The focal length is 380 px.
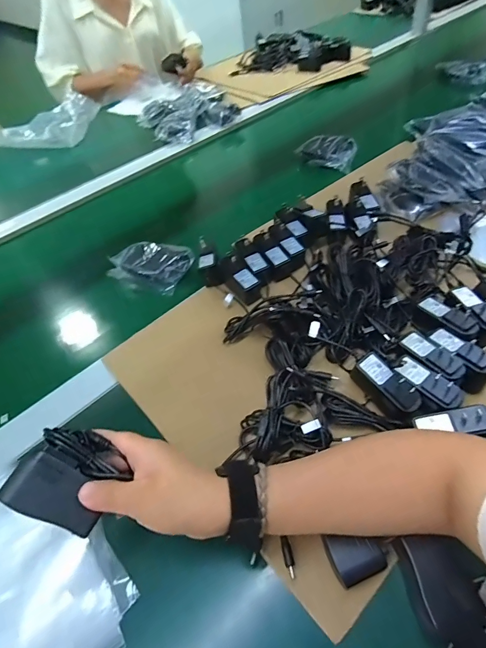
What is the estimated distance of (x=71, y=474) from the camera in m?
0.294

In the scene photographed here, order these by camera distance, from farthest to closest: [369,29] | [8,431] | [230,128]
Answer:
[369,29], [230,128], [8,431]

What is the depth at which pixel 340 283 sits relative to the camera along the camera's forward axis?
0.497 metres

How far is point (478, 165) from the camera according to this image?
0.597 metres

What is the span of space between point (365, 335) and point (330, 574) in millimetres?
249

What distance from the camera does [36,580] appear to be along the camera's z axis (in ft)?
1.156

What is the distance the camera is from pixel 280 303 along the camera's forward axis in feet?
1.660

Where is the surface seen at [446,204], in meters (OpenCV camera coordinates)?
(0.336, -0.197, 0.605)

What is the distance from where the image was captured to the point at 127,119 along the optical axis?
3.703 feet

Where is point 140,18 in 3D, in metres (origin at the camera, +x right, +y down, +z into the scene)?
(-0.316, -0.942, 1.127)

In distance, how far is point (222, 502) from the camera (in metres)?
0.286

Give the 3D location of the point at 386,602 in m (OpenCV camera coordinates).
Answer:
(0.123, 0.237, 0.326)

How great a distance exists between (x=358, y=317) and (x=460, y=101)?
38.81 inches

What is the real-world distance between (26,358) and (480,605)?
3.467 ft

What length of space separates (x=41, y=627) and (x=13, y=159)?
3.881ft

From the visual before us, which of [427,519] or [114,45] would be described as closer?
[427,519]

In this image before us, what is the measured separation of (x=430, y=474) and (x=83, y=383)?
38.8 cm

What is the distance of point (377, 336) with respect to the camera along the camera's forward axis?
0.455m

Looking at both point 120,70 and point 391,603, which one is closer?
point 391,603

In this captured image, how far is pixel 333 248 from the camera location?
0.518 m

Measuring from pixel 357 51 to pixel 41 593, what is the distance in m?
1.505

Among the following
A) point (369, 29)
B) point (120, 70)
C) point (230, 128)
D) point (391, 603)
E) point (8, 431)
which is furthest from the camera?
point (369, 29)
